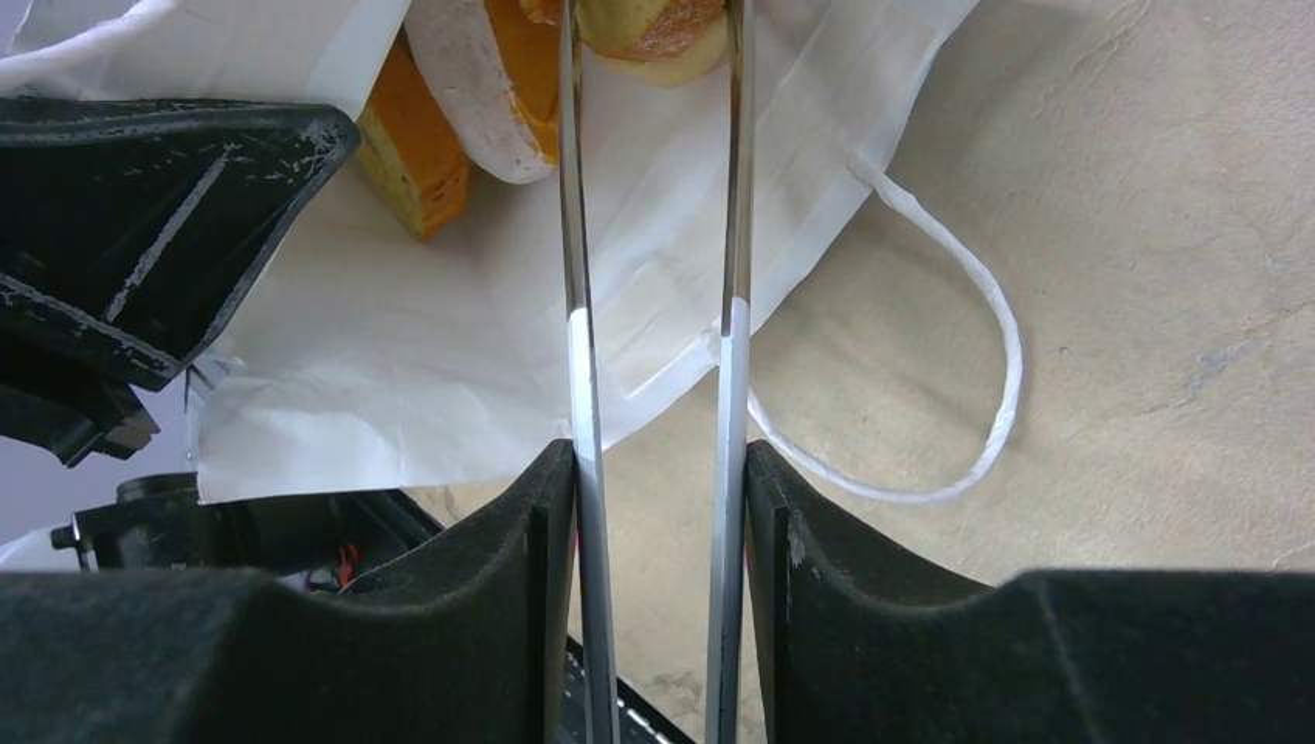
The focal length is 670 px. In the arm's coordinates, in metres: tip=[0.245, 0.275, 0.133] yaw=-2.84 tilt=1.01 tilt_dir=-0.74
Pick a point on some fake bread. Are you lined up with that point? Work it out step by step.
Fake bread: at (413, 158)
Spot straight below the gripper: (875, 404)
Offset right in the image ≈ -0.150 m
Offset up in the image ≈ 0.095 m
Image right, in the arm's axes = (cos(yaw), sin(yaw)) = (cos(-2.84), sin(-2.84)) = (-0.955, -0.297)
Image up, in the arm's axes = (-sin(yaw), cos(yaw)) = (0.297, -0.955)
Move = offset right × image right + offset up × image up = -0.150 × (-0.955, -0.297) + 0.095 × (0.297, -0.955) = (0.171, -0.046) m
Target = tip + move = (0.245, 0.275) + (0.171, -0.046) = (0.416, 0.229) m
Distance to move = √(0.171² + (-0.046)²) = 0.177 m
Lined up (within 0.02 m)? 0.177 ≥ 0.02, so no
